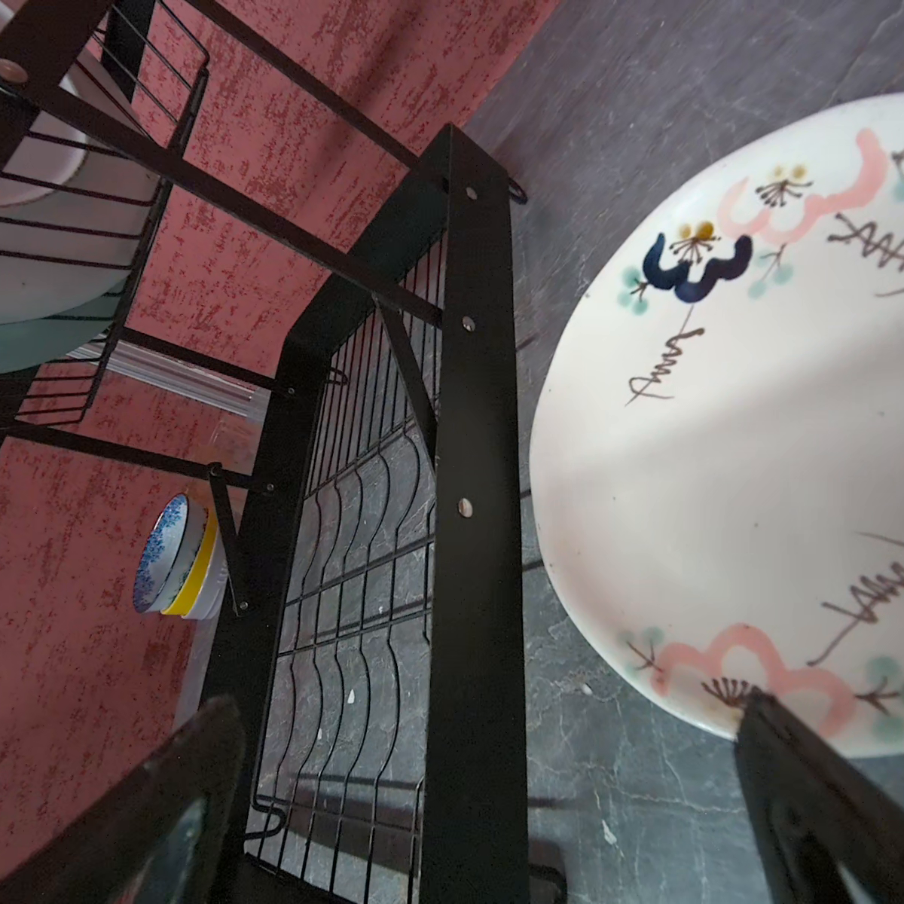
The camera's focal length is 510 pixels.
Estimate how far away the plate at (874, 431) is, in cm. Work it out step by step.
Physical span ≈ 18.2 cm
Edge pixels: (871, 99), (871, 755)
Apparent span = 755 − 99 = 656 px
Distance = focal length × physical span / apparent span = 510 × 18.2 / 656 = 14.1 cm
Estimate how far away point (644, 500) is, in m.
0.20
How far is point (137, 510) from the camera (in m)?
0.79
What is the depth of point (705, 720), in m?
0.15
